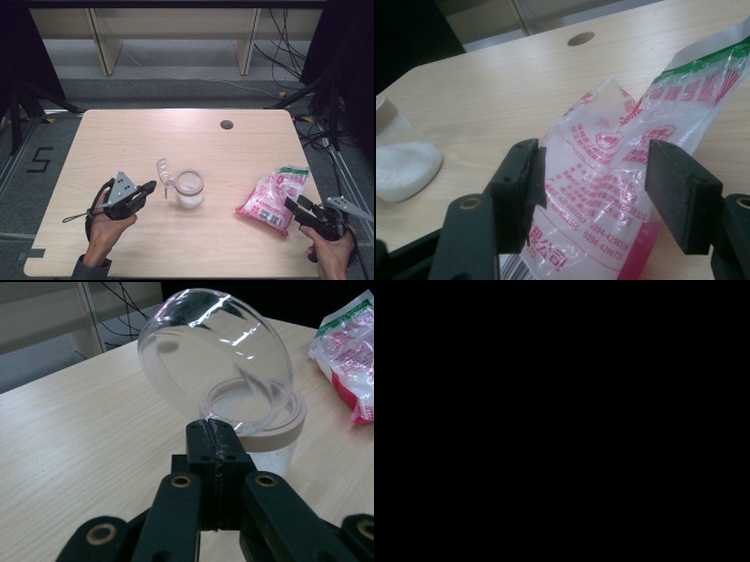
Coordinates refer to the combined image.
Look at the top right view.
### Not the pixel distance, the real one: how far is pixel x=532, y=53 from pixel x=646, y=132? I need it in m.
0.377 m

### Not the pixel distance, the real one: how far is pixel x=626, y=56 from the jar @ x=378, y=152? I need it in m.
0.306 m

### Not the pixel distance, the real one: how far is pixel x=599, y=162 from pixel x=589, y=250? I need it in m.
0.055 m

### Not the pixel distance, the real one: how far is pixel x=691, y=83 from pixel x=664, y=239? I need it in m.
0.099 m

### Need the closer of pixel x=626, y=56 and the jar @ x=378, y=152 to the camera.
It's the jar @ x=378, y=152.

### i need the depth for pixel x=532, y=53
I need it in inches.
It's roughly 18.7 in from the lens.

